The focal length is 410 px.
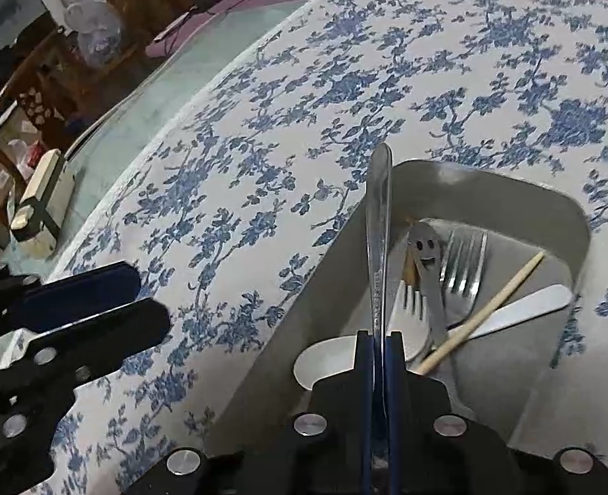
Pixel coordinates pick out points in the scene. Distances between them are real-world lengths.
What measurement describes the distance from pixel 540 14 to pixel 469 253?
341 millimetres

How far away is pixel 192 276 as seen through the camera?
0.327 m

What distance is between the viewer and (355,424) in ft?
0.266

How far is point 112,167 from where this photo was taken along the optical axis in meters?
0.545

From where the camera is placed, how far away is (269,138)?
39.2cm

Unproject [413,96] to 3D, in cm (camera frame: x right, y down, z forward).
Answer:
(9.6, -13.9, 34.3)

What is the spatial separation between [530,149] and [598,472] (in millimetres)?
259

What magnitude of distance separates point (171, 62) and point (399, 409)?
81.2 cm

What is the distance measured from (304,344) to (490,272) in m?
0.114

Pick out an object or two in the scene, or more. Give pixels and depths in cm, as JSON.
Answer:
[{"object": "fork", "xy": [463, 262], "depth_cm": 22.4}, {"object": "metal tray", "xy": [572, 210], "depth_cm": 16.4}, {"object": "metal spoon", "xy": [379, 223], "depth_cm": 12.8}, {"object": "wooden chopstick", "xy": [486, 309], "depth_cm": 20.1}, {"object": "white ceramic spoon", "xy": [325, 358], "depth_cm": 21.0}]

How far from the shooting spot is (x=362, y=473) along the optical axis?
6.9 centimetres

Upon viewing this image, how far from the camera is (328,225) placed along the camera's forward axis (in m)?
0.293

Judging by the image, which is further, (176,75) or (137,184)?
(176,75)

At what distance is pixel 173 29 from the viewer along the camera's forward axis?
4.300 ft

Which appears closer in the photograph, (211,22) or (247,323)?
(247,323)

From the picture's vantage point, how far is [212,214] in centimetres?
36.2

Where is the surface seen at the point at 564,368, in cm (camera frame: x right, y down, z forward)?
(13.1, 6.4, 17.0)

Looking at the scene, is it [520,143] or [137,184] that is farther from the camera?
[137,184]
